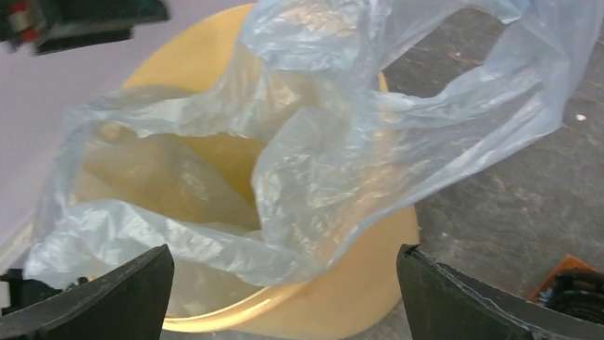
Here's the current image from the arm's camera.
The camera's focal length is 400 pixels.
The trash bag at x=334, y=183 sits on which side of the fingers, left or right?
Right.
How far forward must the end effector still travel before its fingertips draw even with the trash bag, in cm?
5 cm.
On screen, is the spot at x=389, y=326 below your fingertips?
Yes.
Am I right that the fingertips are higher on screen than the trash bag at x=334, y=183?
No.
